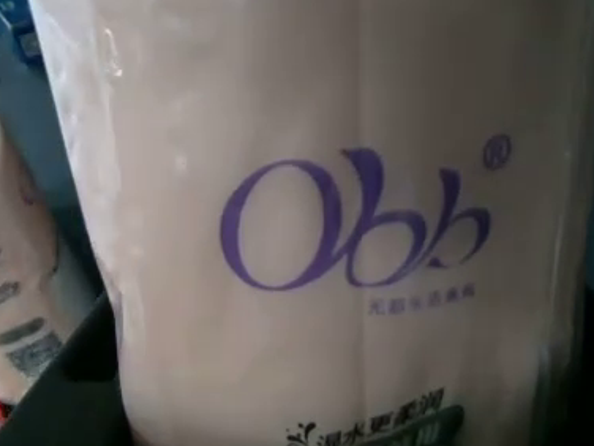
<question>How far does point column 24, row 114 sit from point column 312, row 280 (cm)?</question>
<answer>They're about 50.9 centimetres apart.</answer>
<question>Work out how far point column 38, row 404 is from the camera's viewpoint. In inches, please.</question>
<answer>That's 3.1 inches.</answer>
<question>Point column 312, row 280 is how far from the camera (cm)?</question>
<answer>The camera is 6.4 centimetres from point column 312, row 280.</answer>
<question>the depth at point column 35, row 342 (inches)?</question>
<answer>About 10.7 inches from the camera.</answer>
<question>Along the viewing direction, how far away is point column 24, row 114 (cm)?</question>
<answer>Approximately 49.0 centimetres.</answer>
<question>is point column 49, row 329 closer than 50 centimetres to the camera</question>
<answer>yes</answer>
